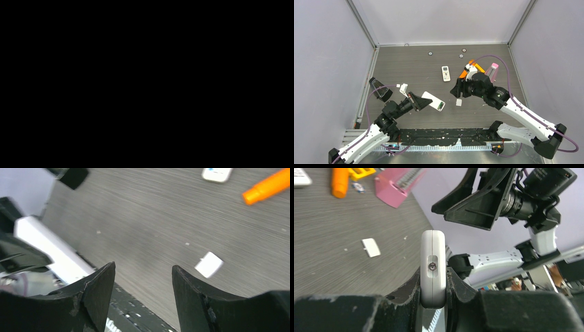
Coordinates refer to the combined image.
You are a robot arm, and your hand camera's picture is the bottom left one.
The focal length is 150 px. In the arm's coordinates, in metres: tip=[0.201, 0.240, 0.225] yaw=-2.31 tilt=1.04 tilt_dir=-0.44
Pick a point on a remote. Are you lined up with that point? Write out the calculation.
Remote: pixel (51, 248)
Spot straight below the gripper: (187, 265)
Gap right in the image ≈ -0.120 m
Gap up in the image ≈ 0.022 m
Image right, in the arm's axes = (cos(yaw), sin(yaw)) = (cos(-2.31), sin(-2.31)) = (-0.674, -0.739)
Image up, in the arm's axes = (-sin(yaw), cos(yaw)) = (0.739, -0.674)
Move = gap right * image right + gap up * image up = -0.120 * (-0.674, -0.739) + 0.022 * (0.739, -0.674) = (0.097, 0.074) m
Goal = tip + move = (0.201, 0.240) + (0.097, 0.074) = (0.298, 0.314) m
Length of the move = sqrt(0.097^2 + 0.074^2) = 0.122 m
Lined up (within 0.02 m)? 0.122 >= 0.02, so no
